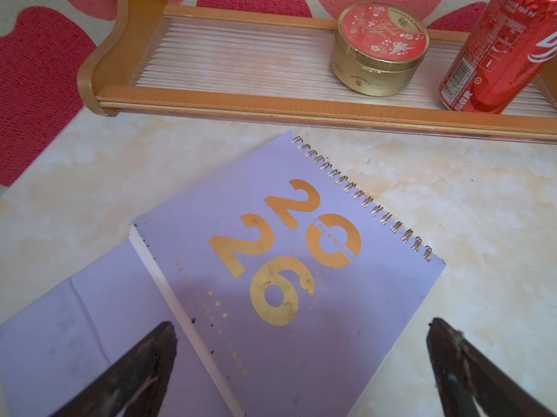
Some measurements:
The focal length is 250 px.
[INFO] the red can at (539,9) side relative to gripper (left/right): Right
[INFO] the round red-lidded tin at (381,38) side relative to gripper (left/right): Right
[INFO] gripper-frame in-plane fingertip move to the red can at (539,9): Right: 6.7 in, then up: 4.6 in
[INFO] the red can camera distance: 6.8 in
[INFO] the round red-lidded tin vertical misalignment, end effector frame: Up: 4.1 in
